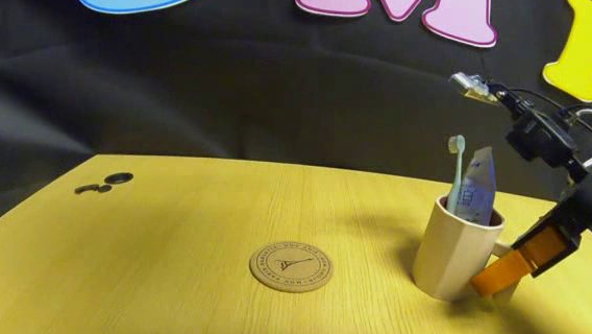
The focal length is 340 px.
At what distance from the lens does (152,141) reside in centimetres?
63.9

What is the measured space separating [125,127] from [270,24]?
1.184 feet

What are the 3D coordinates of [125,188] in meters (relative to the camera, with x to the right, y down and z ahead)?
(-0.287, 0.028, 0.513)

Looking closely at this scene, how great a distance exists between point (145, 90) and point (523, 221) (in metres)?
0.77

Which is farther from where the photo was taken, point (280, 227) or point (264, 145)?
point (264, 145)

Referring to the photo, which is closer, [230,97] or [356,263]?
[356,263]

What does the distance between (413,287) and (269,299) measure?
0.528 feet

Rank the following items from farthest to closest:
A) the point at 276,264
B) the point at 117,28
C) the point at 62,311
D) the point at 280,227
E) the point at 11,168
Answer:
the point at 11,168 → the point at 117,28 → the point at 280,227 → the point at 276,264 → the point at 62,311

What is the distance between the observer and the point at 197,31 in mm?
517

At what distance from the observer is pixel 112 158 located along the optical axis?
645 mm

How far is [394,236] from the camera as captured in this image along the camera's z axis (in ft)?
1.43

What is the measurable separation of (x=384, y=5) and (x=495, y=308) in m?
0.53

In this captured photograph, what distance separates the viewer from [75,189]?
0.49m

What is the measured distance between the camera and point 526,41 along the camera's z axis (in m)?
0.49

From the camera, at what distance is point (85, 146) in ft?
2.06

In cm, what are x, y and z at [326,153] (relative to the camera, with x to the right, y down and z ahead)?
(5.9, -3.0, 64.4)

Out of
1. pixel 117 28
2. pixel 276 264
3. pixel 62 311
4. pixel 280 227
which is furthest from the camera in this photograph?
pixel 117 28

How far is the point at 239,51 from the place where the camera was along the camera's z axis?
54.3 cm

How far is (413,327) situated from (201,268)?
231 mm

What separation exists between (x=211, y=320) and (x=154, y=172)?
39.9cm

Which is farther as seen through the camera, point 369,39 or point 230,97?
point 230,97

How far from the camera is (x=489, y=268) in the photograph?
10.93 inches

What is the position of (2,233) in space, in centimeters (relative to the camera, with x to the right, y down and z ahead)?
(-43.6, 7.7, 34.6)
